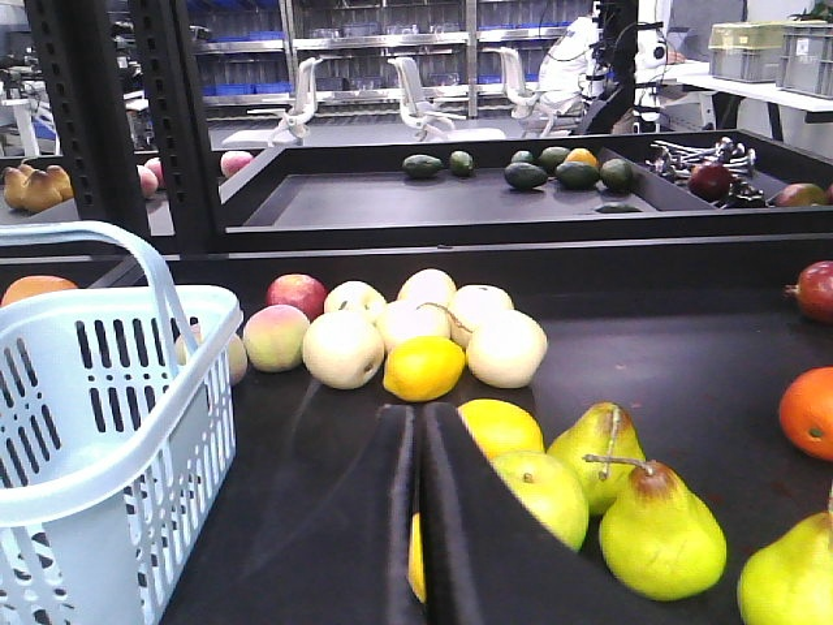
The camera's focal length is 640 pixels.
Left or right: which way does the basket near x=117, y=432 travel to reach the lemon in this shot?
Right
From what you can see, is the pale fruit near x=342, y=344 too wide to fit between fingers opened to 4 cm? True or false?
True
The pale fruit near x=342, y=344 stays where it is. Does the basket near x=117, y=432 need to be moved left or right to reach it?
Right
